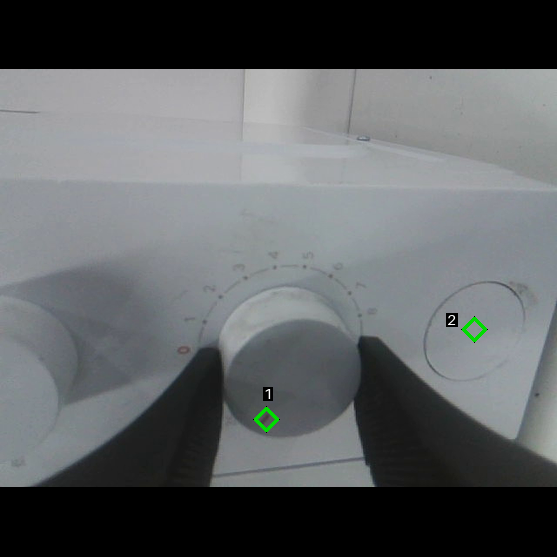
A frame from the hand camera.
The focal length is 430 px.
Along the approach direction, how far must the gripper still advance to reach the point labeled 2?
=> Roughly 2.0 cm
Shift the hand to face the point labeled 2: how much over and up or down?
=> Right by 6.2 cm; up by 0.2 cm
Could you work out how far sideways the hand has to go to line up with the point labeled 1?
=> Left by 0.4 cm
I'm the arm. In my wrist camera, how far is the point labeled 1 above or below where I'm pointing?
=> Down by 0.6 cm
